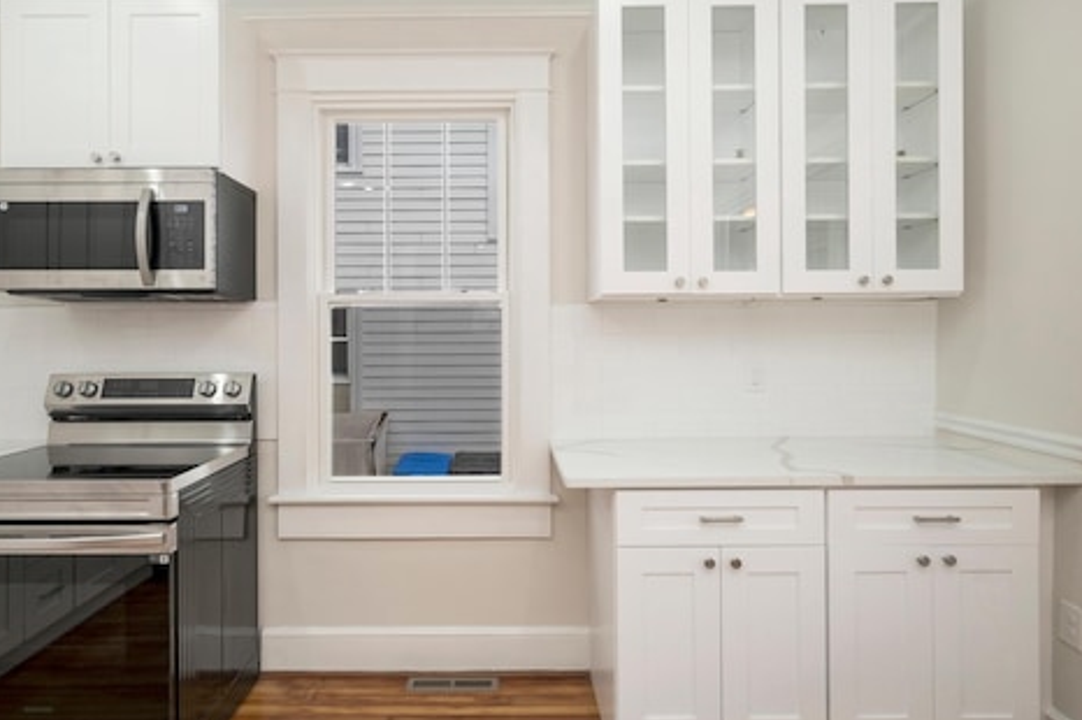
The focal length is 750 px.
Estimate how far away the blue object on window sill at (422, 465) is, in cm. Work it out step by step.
Opposite edges: (394, 464), (452, 464)
True span ≈ 22.9 cm
Apparent span = 452 − 394 = 58 px
Distance = focal length × true span ÷ apparent span = 750 × 22.9 ÷ 58 = 296.1 cm
